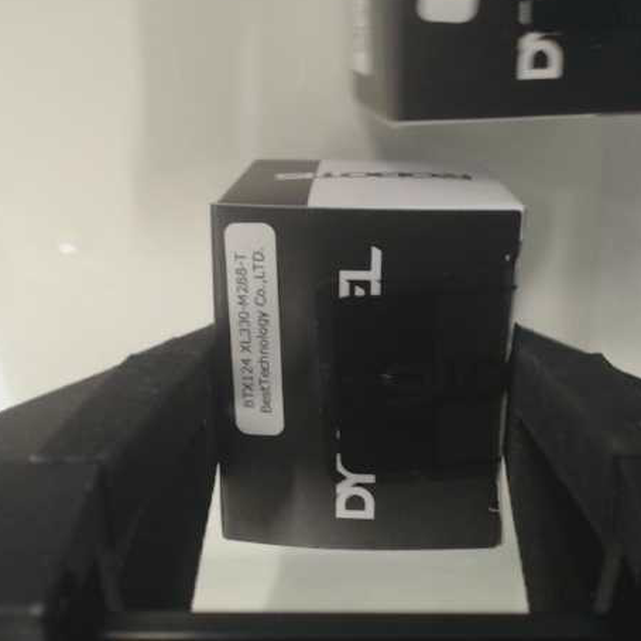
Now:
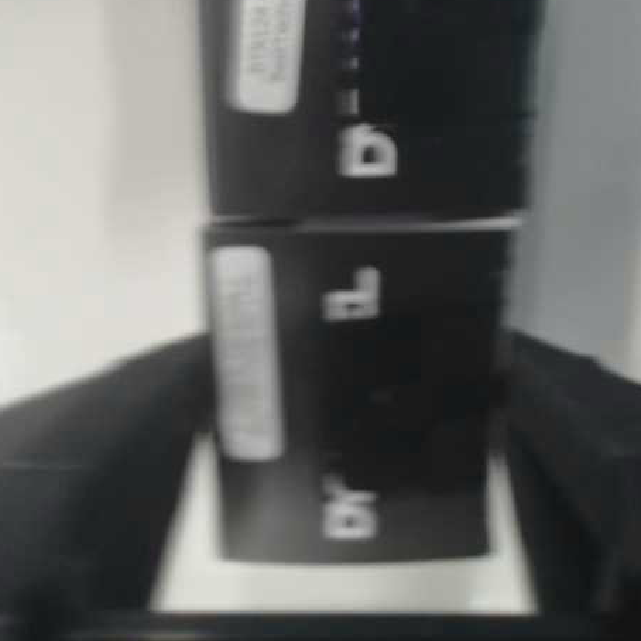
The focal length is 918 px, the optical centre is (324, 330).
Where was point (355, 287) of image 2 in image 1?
moved
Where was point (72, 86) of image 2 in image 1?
[224, 26]
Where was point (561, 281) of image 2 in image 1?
out of view
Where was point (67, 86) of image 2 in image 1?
[219, 26]
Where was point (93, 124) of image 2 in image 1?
[242, 63]
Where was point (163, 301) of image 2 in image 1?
hidden
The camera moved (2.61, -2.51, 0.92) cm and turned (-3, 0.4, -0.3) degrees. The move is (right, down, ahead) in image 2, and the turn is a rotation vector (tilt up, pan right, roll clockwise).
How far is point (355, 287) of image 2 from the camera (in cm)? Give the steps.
In image 1: it moved, so can't triangulate
Depth ≈ 14.1 cm
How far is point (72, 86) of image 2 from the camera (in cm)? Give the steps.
In image 1: (224, 26)
Lens distortion: small
Without the rotation = (224, 26) rotated by (3, -0.4, 0.3) degrees = (217, -29)
Parallax in x = 217 - 72 = 145 px
Pixels from centre = 217 - 324 = -107 px
Depth = (focal length · move right - pixels from centre · move ahead) / parallax = (918 · 2.61 - (-107) · 0.92) / 145 = (2395.98 - (-98.44)) / 145 = 2494.42 / 145 = 17.2 cm
